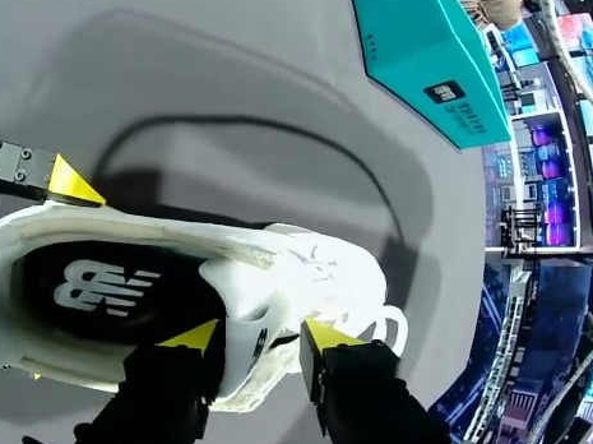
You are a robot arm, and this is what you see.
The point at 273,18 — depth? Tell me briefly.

Along the camera's viewing axis, the point at 273,18 is 0.233m out.

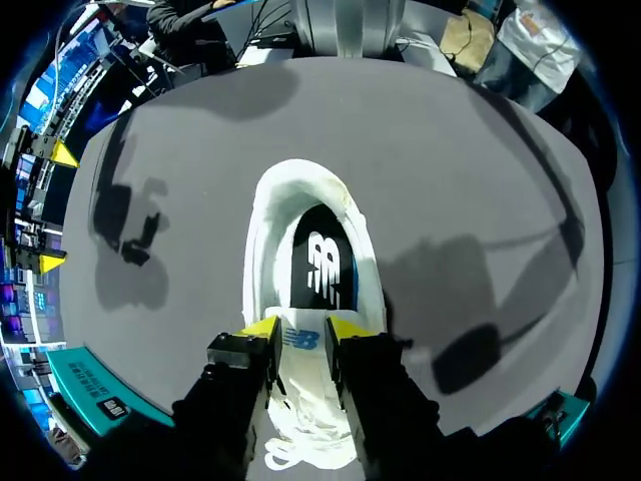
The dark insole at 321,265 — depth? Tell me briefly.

Along the camera's viewing axis, the dark insole at 321,265 is 0.158m out.

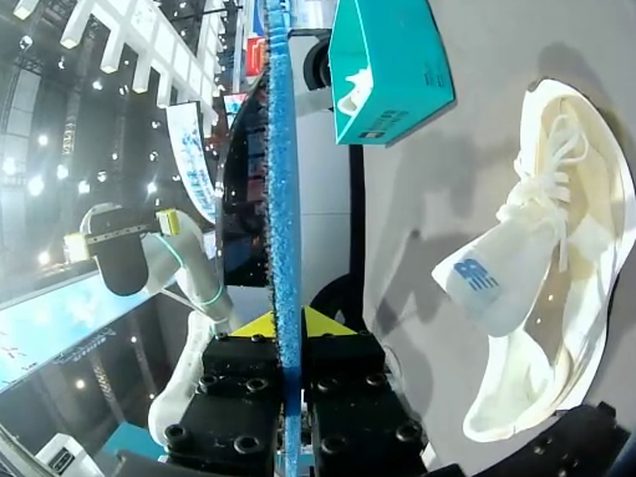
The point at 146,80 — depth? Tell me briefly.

Along the camera's viewing axis, the point at 146,80 is 4.727m out.

